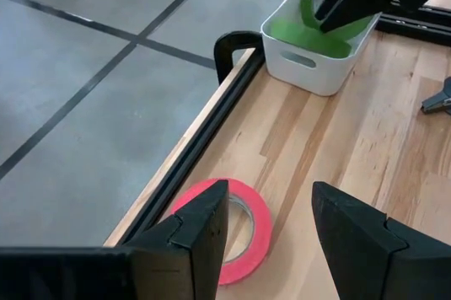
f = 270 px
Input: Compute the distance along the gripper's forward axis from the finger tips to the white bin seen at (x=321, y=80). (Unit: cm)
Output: 32.4
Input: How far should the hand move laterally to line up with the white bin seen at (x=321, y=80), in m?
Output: right by 0.100
